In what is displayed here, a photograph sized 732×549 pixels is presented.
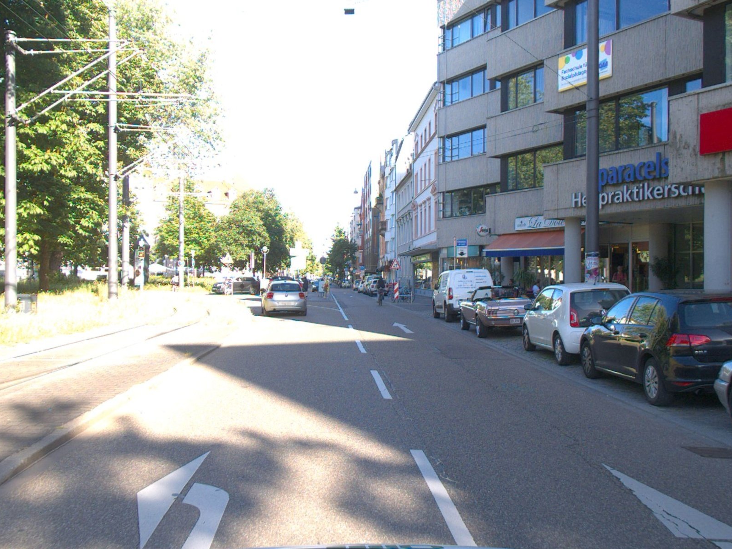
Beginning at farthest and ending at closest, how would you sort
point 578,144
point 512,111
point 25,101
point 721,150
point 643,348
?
1. point 512,111
2. point 578,144
3. point 25,101
4. point 721,150
5. point 643,348

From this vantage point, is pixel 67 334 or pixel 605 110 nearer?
pixel 67 334

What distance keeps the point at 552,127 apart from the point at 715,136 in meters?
18.5

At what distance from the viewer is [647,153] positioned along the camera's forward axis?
80.1 feet

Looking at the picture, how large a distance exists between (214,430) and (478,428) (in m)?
2.77

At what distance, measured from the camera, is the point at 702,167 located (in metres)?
17.3

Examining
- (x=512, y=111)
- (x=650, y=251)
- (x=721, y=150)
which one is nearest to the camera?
(x=721, y=150)

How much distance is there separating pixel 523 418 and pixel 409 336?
11466 millimetres

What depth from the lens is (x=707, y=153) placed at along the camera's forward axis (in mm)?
17122

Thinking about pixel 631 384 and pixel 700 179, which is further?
pixel 700 179

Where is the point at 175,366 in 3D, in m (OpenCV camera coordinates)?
(-3.13, 1.45, 12.07)

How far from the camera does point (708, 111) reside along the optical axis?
1712 cm

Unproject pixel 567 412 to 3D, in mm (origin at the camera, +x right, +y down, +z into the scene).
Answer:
(2440, 1597, 9042)

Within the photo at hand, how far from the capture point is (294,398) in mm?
9441

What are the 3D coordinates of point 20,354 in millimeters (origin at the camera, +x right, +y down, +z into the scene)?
(-6483, 1433, 13695)

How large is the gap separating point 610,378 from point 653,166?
13936mm

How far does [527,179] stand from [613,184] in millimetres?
13713

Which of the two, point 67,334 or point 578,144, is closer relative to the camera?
point 67,334

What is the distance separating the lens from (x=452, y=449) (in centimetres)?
691

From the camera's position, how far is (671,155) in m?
18.0

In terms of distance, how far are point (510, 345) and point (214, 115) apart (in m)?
37.8

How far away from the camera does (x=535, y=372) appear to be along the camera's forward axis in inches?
508

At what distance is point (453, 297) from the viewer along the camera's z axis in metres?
26.4
